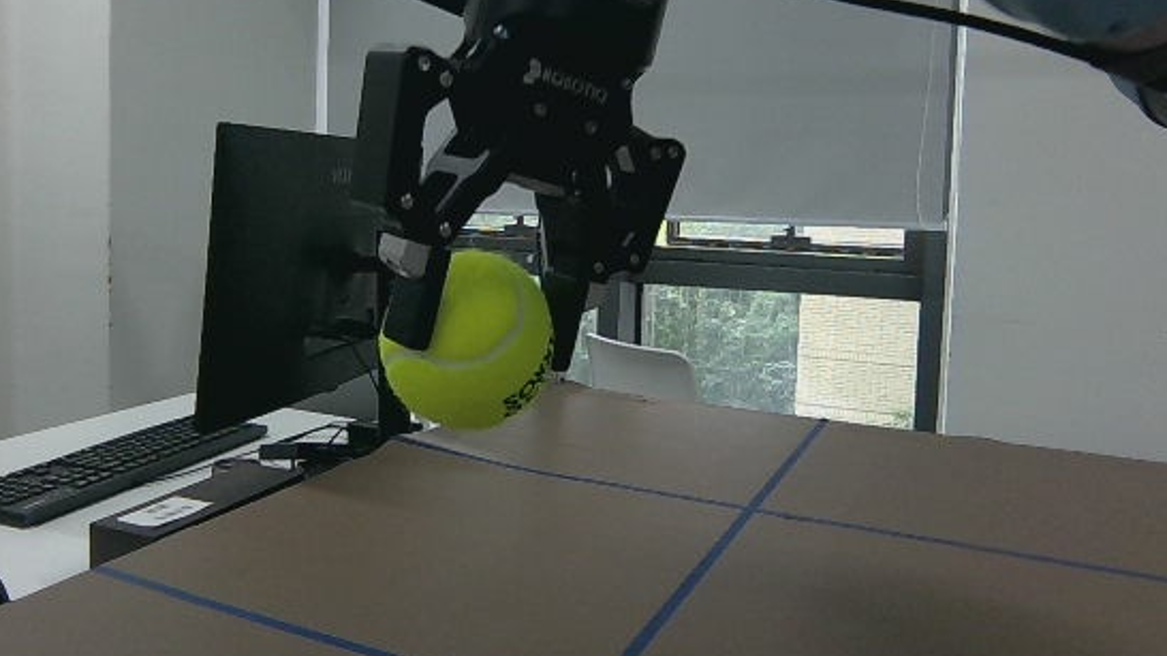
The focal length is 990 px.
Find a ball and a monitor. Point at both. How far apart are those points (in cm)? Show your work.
Ball: at (484, 366), depth ≈ 33.6 cm
Monitor: at (293, 285), depth ≈ 111.8 cm
Offset across the image ≈ 24.5 cm
Depth offset = 111.8 - 33.6 = 78.2 cm
Straight-line distance = sqrt(offset across the image^2 + depth offset^2) = sqrt(24.5^2 + 78.2^2) = 81.9 cm
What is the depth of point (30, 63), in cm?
224.3
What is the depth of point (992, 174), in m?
2.192
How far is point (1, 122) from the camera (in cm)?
228.5
